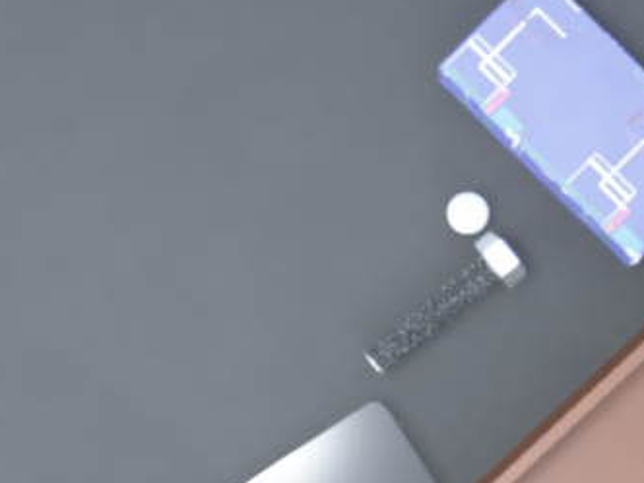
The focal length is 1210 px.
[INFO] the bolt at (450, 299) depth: 0.752m
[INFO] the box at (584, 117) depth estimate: 0.738m
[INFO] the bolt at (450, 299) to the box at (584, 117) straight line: 0.140m
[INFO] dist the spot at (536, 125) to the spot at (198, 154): 0.218m
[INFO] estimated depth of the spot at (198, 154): 0.802m
